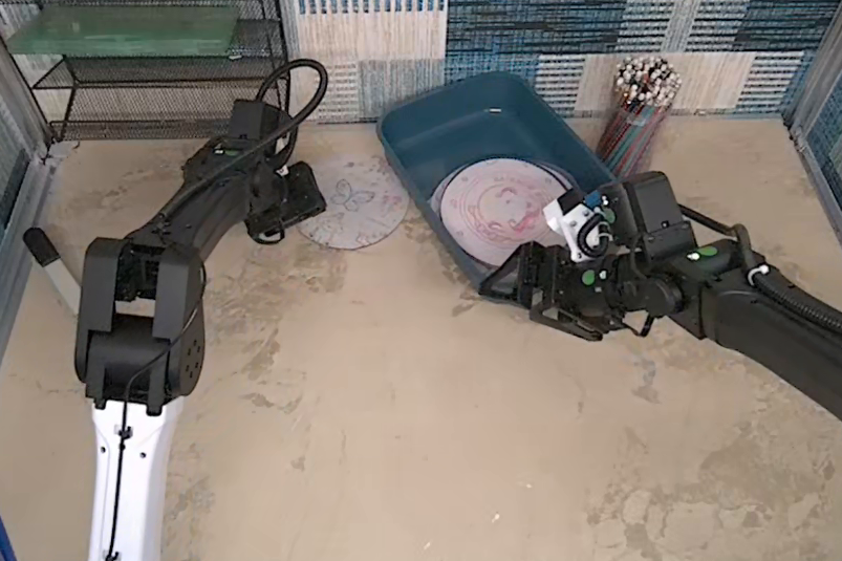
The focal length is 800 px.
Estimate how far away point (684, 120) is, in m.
1.258
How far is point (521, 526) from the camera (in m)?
0.858
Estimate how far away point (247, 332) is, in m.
1.008
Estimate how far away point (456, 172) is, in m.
1.123
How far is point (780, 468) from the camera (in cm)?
89.5
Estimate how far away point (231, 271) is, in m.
1.064
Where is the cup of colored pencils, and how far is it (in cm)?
(646, 85), 102.9 cm
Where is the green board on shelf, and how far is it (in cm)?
(60, 31), 99.7 cm
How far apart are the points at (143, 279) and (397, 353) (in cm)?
40.2
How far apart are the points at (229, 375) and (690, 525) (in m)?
0.552
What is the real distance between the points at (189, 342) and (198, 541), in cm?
31.9
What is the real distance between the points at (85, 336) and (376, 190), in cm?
56.3
